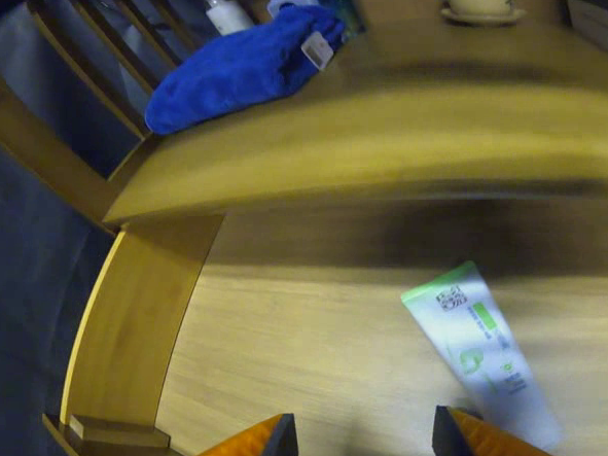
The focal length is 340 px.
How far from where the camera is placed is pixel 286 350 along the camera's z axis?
0.26 metres

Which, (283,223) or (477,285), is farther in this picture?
(283,223)

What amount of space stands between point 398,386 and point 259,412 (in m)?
0.12

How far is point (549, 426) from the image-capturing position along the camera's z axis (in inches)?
5.39

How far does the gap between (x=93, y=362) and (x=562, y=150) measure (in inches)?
14.81

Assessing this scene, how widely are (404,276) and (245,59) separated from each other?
252 mm

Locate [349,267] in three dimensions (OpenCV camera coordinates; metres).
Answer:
(0.038, 0.037, 0.280)

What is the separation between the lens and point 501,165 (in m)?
0.14

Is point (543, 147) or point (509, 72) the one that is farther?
point (509, 72)

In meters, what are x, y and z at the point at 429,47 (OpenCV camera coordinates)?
(0.106, -0.207, 0.266)

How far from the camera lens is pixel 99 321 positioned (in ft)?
0.81

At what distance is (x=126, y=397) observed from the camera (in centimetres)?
25.2

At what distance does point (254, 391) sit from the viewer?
0.25 metres

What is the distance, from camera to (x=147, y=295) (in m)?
0.30

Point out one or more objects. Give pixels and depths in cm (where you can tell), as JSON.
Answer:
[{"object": "saucer", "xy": [483, 20]}, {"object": "blue cloth", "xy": [244, 68]}, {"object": "countertop", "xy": [455, 145]}, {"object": "white bottle", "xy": [223, 6]}, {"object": "drawer", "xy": [311, 356], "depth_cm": 24.6}, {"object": "white-and-green tube", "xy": [480, 351], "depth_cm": 19.0}]

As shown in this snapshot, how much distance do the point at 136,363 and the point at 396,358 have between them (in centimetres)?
24.3

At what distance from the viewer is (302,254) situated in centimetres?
30.8

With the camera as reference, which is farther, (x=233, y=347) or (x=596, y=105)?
(x=233, y=347)
